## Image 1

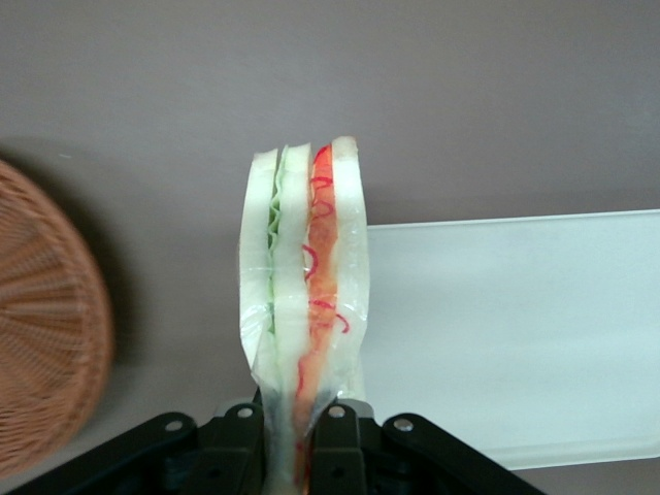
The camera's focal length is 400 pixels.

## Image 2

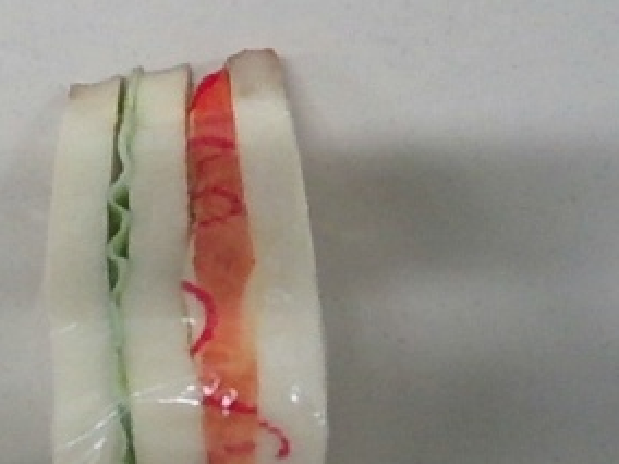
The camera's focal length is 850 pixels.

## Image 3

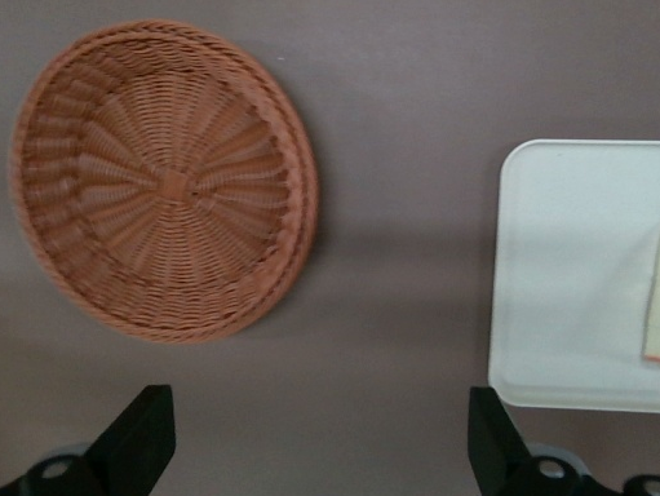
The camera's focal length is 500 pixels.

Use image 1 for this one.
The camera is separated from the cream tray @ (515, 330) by 39 cm.
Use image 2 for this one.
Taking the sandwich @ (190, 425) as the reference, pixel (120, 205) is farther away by 2 cm.
